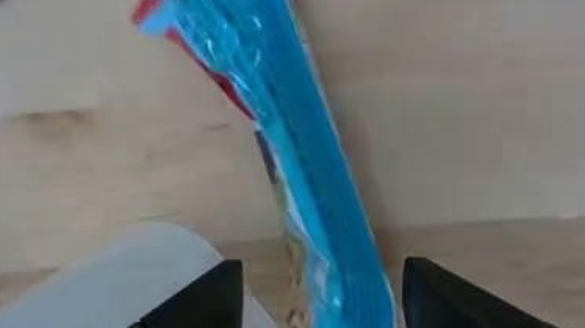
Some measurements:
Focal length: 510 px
The distance from the camera to the bright blue bar seen at (276, 166) is 134 millimeters.
Relative to the camera, point (63, 24) sits at a depth of 159 millimeters.
The distance from the camera to point (113, 128) is 167 millimeters.
The image puts point (377, 102) at a depth of 145 millimeters.
Point (524, 317) is at a depth of 76 millimeters.
Looking at point (568, 33) and point (571, 308), what sits nearer the lens is point (568, 33).
The depth of point (324, 103) is 134 millimeters.
